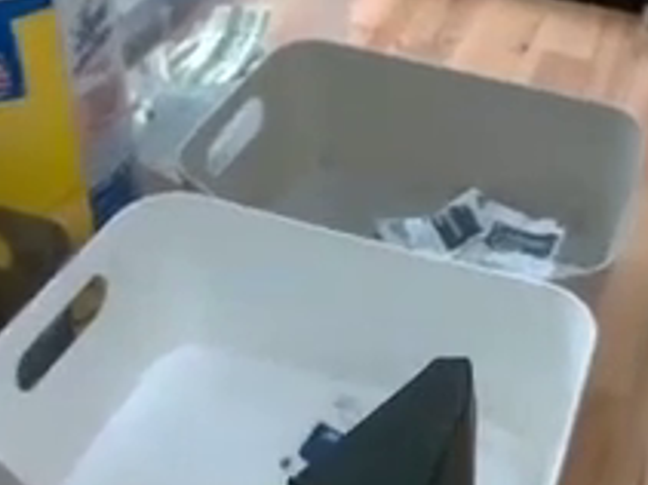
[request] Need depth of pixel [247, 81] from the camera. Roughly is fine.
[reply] approx. 49 cm
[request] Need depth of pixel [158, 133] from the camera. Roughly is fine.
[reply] approx. 49 cm
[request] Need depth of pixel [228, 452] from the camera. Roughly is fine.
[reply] approx. 41 cm
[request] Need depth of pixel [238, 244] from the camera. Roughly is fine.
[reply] approx. 42 cm
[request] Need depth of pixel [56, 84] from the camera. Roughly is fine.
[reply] approx. 40 cm
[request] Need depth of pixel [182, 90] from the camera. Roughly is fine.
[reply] approx. 49 cm
